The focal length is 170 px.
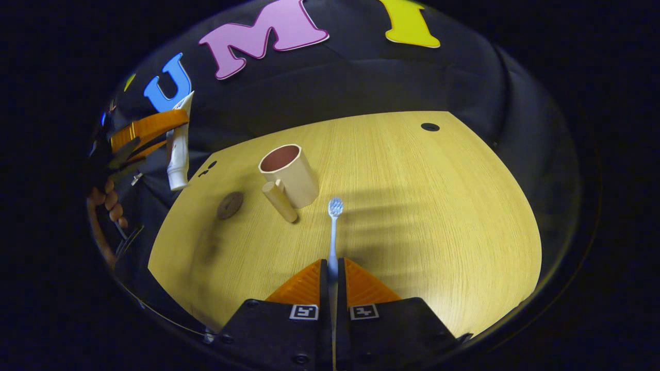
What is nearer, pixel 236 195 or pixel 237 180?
pixel 236 195

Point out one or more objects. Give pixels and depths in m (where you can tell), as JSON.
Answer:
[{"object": "beige cup", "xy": [289, 172], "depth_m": 0.243}, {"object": "round brown coaster", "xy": [230, 204], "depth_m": 0.370}, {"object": "toothpaste tube", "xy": [178, 149]}, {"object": "light blue toothbrush", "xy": [333, 232]}, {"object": "desktop", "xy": [412, 206], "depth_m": 0.239}]

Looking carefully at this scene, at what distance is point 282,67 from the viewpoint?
33.7cm

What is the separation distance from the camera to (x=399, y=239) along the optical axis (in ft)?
0.687

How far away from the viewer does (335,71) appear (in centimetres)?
35.9

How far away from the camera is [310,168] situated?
0.283 metres

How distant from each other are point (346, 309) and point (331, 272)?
5.8 centimetres

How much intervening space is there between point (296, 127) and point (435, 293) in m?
0.660

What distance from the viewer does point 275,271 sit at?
0.730 ft

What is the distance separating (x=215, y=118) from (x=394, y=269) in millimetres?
759

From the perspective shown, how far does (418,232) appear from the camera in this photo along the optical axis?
207 millimetres

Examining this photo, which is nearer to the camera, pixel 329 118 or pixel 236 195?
pixel 236 195

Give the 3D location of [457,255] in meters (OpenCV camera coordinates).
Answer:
(0.175, 0.102, 0.161)

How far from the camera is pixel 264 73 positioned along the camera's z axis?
1.138 ft

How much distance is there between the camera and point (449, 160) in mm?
278

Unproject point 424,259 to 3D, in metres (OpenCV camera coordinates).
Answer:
(0.124, 0.105, 0.176)

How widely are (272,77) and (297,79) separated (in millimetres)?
78

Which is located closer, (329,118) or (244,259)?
(244,259)
